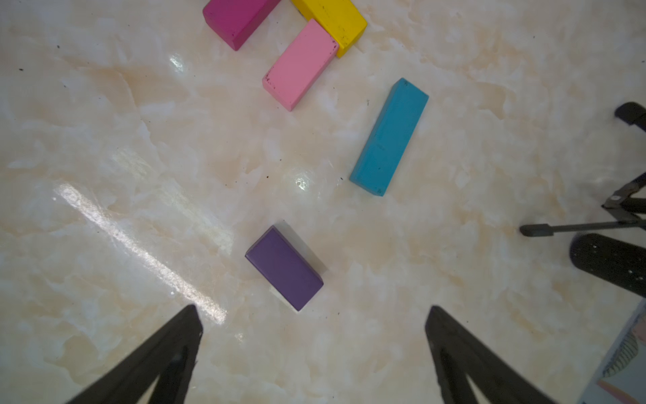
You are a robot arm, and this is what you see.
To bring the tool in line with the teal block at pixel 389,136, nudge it right.
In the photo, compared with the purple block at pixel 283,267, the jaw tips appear lower.
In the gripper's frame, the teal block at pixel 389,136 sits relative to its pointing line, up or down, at 44 millimetres up.
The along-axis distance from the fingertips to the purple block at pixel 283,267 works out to 74 millimetres.
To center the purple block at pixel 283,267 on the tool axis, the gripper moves 27 millimetres left and 39 millimetres down.
